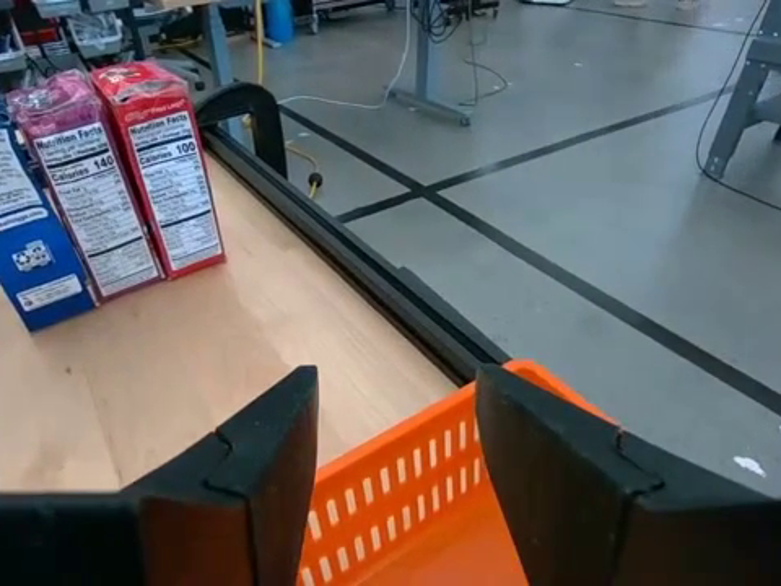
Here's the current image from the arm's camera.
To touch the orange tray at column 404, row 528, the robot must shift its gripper 0.5 inches to the right, 3.7 inches down and 2.3 inches forward.
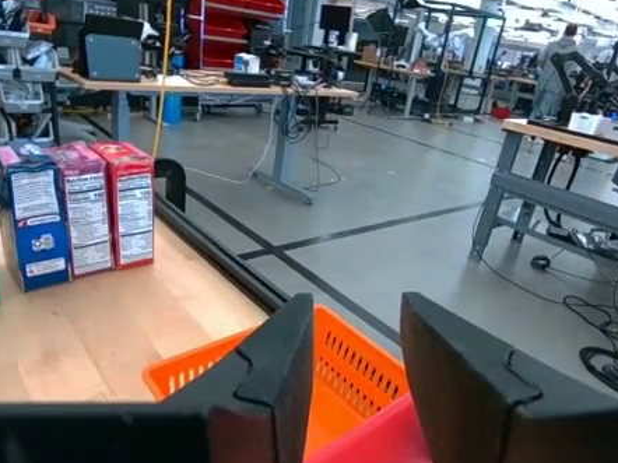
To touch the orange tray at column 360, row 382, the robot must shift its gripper 1.0 inches to the right, 6.7 inches down and 7.3 inches forward.
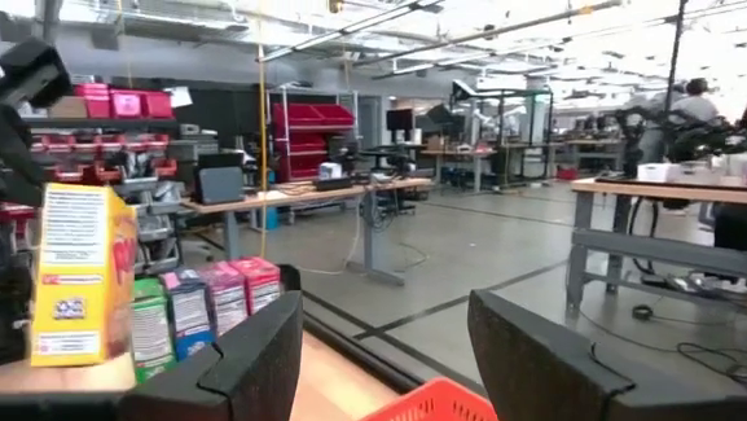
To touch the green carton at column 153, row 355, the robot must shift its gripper 8.2 inches to the left, 8.3 inches down and 10.4 inches forward.
